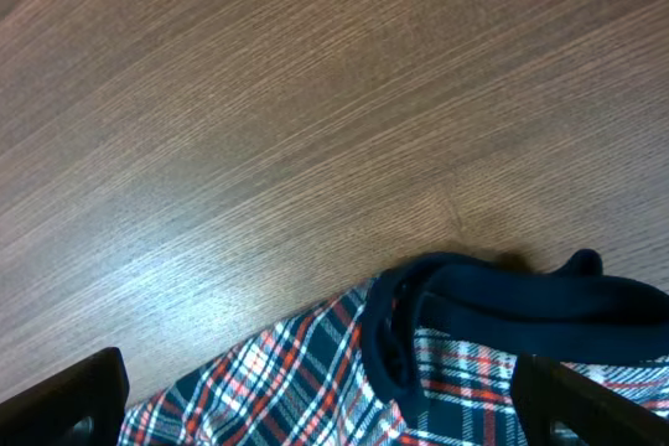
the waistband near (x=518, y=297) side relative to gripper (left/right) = right
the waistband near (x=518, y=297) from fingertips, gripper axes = right by 3.7 inches, down by 1.8 inches, forward by 3.7 inches
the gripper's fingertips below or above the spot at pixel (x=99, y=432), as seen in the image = above
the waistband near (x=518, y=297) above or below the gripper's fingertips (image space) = above
